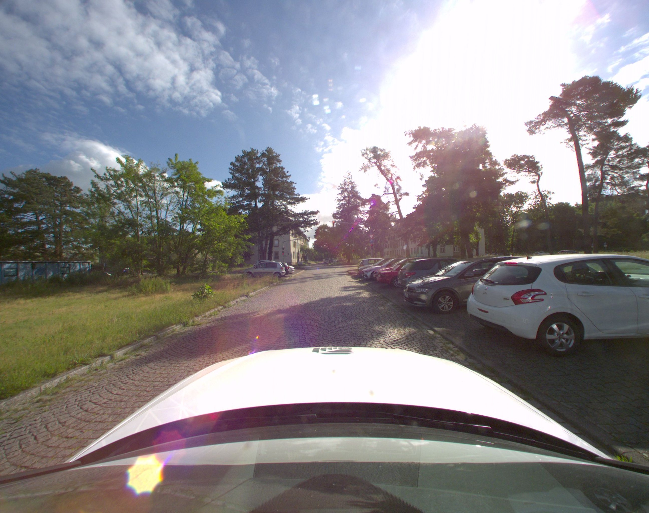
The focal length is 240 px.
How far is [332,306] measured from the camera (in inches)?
308

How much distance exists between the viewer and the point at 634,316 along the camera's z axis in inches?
143

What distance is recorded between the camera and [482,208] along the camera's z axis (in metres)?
31.6

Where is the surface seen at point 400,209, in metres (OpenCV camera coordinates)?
(11.89, -7.48, 40.20)

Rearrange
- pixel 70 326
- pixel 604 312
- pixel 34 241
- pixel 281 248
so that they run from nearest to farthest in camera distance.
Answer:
pixel 604 312, pixel 70 326, pixel 34 241, pixel 281 248

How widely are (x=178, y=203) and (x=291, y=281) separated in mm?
12276

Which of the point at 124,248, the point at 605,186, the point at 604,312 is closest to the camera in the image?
the point at 604,312

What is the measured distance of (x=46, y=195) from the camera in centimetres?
4149

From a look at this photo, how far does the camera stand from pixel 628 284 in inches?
146

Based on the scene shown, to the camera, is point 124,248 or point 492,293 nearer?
point 492,293

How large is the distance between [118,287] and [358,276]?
16435mm

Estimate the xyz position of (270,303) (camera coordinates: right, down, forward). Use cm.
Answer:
(-213, 173, 877)

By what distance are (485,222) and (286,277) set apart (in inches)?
1026

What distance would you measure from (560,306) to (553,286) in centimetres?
30

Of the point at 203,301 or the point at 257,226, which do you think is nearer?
the point at 203,301

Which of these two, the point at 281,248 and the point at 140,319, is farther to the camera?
the point at 281,248

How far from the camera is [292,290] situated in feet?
41.1

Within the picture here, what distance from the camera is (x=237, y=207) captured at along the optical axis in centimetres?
3677

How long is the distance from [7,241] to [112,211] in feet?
123

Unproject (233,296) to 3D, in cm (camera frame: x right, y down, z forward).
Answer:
(-408, 174, 1043)

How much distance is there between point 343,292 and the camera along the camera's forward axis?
10979 mm

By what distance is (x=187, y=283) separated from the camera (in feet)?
54.1

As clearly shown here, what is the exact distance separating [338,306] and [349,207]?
55197 millimetres
